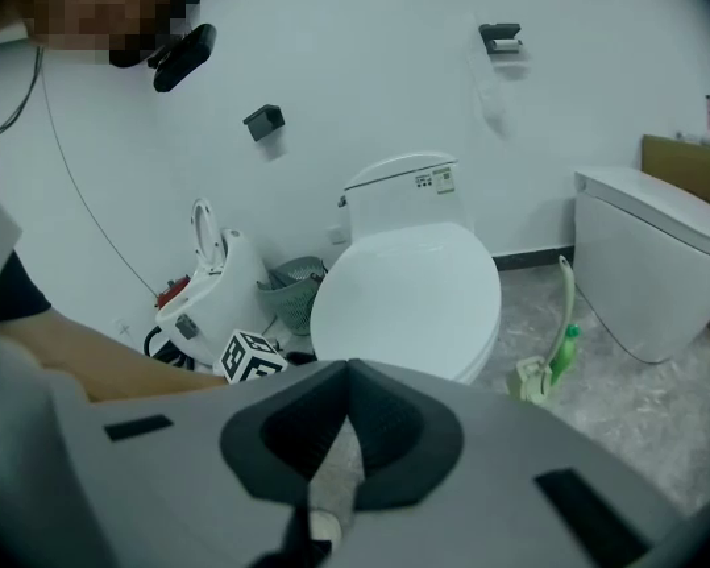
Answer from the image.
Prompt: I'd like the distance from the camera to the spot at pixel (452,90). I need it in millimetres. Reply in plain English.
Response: The distance between the lens and the spot at pixel (452,90) is 544 millimetres.

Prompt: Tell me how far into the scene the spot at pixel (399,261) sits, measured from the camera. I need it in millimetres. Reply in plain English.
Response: The estimated depth of the spot at pixel (399,261) from the camera is 419 millimetres.

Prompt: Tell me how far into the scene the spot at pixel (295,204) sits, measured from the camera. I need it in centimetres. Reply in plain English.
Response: The spot at pixel (295,204) appears at a camera distance of 104 centimetres.

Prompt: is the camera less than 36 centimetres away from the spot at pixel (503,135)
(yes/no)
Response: No

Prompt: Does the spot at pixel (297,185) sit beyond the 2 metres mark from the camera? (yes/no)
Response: No

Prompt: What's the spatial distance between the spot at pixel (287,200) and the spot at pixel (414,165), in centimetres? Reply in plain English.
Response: A string stretched from the spot at pixel (287,200) to the spot at pixel (414,165) would measure 78 centimetres.

